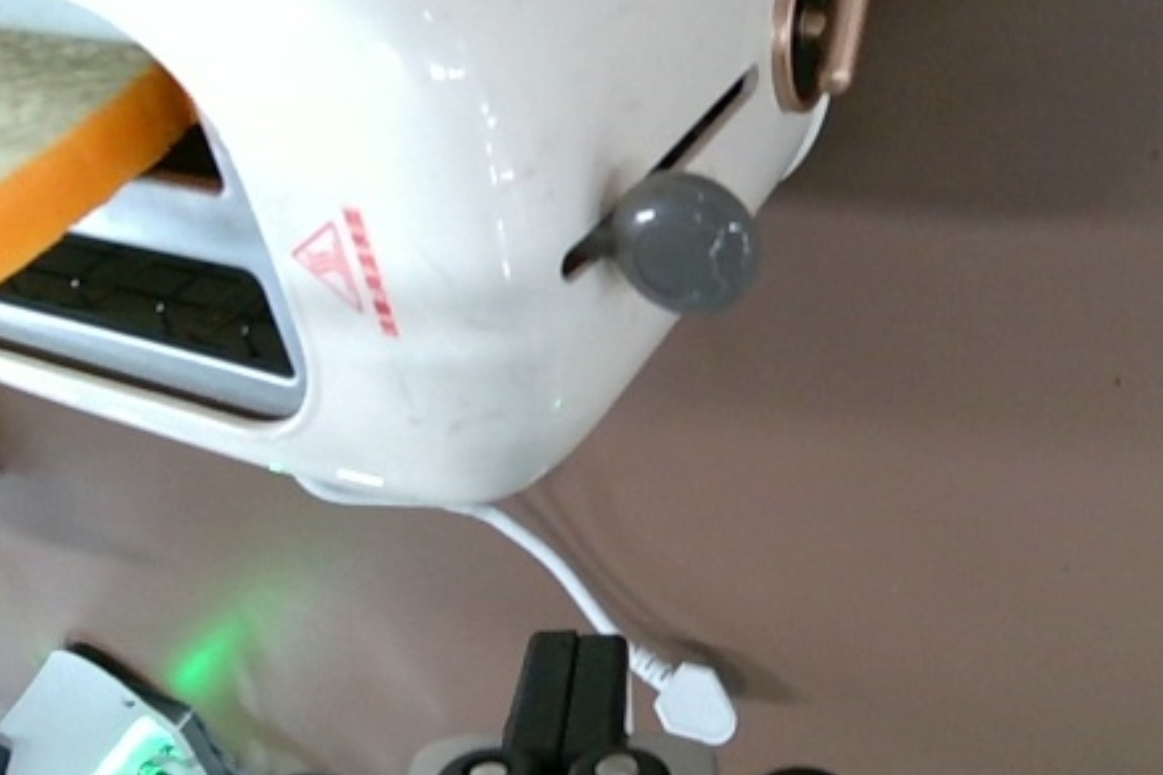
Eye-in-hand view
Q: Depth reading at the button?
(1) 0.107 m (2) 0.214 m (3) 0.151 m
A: (3)
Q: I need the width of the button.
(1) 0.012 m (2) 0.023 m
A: (2)
